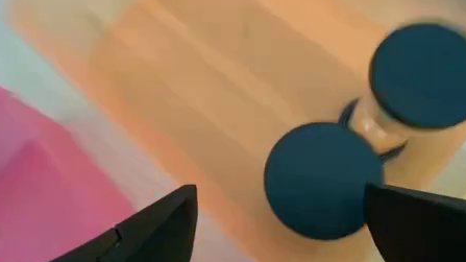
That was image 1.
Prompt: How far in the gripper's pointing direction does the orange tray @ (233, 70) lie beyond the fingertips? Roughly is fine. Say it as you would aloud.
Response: Six inches.

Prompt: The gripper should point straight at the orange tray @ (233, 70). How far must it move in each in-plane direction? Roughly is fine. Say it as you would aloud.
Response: Left one inch and up one inch.

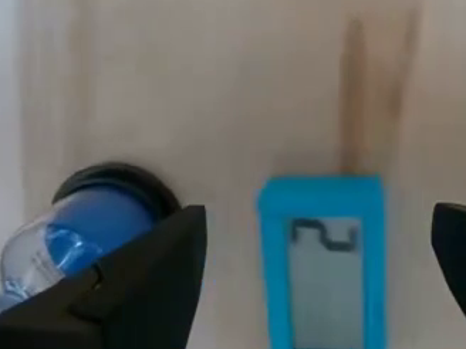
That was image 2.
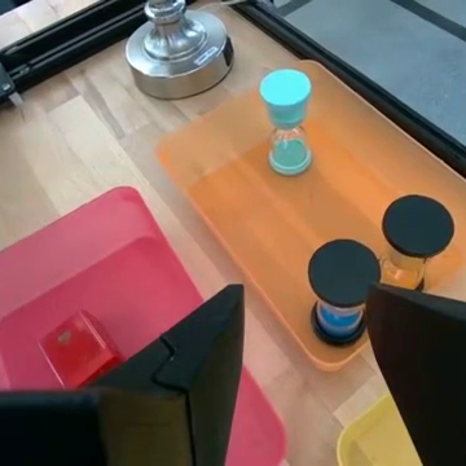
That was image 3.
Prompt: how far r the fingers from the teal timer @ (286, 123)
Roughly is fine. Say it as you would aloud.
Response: Eleven inches.

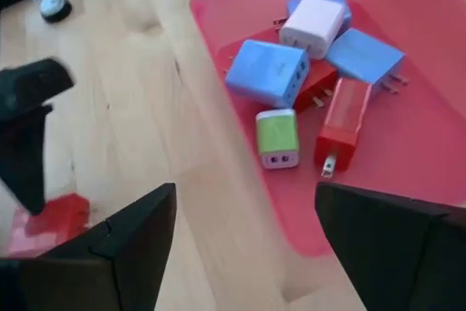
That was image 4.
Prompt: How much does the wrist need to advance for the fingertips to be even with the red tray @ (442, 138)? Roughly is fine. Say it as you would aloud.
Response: Five inches.

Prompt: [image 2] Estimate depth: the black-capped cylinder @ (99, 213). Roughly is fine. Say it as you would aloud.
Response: Five inches.

